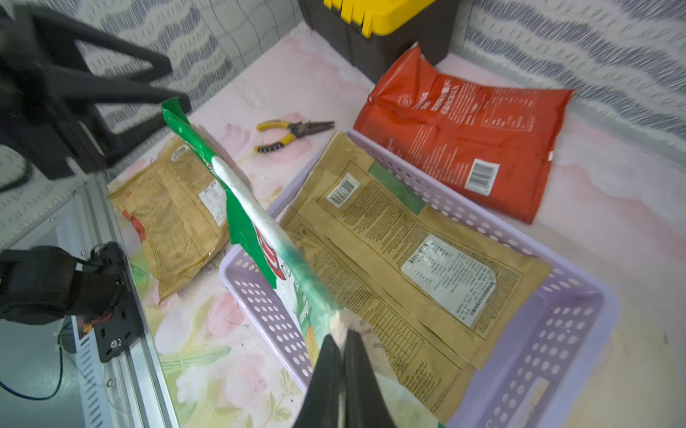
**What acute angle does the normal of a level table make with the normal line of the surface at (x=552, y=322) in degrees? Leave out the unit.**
86

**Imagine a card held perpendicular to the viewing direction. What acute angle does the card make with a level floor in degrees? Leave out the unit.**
25

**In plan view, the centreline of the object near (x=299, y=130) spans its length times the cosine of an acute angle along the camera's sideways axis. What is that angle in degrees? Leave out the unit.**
8

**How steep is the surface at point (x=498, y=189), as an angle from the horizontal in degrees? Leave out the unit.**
9

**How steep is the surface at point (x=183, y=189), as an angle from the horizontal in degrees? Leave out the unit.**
20

